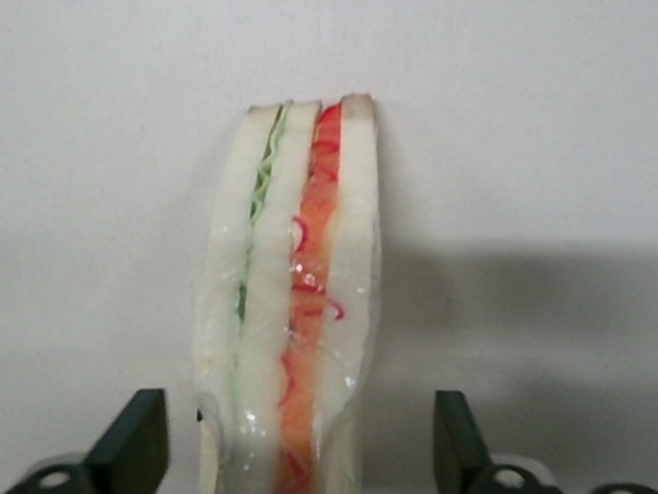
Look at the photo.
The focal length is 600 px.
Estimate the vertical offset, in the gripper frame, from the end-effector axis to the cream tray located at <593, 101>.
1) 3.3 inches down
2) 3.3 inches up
2) 3.3 inches up

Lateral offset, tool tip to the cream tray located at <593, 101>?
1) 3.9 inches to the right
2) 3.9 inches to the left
1) 3.9 inches to the right

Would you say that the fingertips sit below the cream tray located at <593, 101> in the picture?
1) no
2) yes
2) yes

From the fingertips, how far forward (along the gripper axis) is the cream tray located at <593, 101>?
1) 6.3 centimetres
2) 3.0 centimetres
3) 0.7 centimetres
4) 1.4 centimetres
1) 6.3 centimetres

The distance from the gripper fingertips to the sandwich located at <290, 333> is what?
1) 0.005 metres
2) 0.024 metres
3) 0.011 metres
2) 0.024 metres

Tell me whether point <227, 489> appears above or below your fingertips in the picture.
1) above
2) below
2) below

